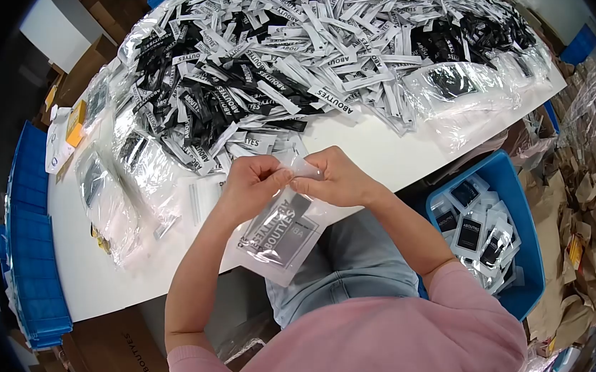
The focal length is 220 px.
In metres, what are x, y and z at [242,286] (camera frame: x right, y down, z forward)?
(-0.294, 0.516, 1.024)

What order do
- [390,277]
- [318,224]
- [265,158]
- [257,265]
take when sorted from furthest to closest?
[390,277]
[257,265]
[318,224]
[265,158]

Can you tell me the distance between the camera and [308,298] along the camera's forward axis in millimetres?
447

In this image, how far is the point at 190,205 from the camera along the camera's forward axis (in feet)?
1.368

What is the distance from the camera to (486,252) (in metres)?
0.495

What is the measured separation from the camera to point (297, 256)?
1.070ft

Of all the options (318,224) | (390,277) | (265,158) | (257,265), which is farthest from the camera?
(390,277)

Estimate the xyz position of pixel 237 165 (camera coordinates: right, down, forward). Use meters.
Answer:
(-0.073, -0.025, 0.257)

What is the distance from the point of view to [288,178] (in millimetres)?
279

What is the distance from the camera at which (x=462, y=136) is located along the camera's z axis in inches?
14.37

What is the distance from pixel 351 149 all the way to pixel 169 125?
16.89 inches

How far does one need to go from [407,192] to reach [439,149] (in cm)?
80.1

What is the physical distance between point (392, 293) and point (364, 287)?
6.5 cm

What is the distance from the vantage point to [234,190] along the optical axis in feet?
0.813

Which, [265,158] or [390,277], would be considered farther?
[390,277]

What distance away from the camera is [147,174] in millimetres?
406

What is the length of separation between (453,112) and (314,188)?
0.358 metres

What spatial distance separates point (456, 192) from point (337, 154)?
1.978 ft

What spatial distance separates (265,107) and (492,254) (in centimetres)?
81.0

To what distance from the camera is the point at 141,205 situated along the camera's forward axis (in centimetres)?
39.8

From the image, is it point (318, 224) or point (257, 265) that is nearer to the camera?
point (318, 224)

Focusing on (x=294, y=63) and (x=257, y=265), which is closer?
(x=257, y=265)

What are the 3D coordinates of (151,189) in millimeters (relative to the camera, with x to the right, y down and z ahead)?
(-318, 3, 397)
